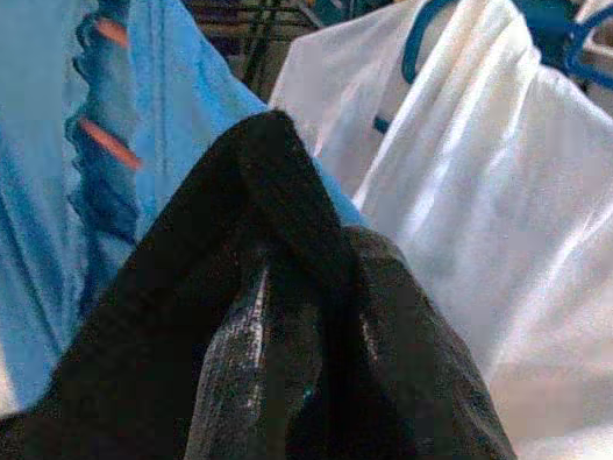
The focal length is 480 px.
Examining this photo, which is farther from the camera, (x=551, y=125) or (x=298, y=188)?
(x=551, y=125)

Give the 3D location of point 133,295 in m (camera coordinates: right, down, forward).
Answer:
(-0.036, 0.014, 0.098)

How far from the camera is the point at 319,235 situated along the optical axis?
0.069 m

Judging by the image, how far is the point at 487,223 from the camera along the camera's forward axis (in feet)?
1.065

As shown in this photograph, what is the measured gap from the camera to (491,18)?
0.272 meters

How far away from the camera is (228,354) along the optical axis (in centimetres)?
6.3

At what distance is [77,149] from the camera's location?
0.772 ft

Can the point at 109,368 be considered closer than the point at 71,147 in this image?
Yes

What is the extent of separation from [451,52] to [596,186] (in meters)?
0.118

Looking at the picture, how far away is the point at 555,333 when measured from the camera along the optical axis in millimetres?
326

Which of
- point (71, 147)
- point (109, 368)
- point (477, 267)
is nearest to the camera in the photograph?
point (109, 368)

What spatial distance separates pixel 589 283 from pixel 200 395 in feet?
1.026

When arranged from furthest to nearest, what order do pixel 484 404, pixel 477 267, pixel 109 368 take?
pixel 477 267 > pixel 109 368 > pixel 484 404

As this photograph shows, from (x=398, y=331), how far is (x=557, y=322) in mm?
309

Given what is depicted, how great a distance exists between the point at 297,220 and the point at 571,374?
32.2 cm

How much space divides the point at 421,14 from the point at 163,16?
0.575 feet

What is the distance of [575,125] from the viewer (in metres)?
0.277

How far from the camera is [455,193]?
0.326 meters

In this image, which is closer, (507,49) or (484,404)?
(484,404)

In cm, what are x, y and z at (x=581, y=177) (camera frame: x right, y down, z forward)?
(16.4, -3.2, 28.8)

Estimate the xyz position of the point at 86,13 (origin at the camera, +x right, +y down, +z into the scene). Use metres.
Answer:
(-0.099, -0.097, 0.206)

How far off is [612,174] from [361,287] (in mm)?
276

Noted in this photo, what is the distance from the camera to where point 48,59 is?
22.3 cm
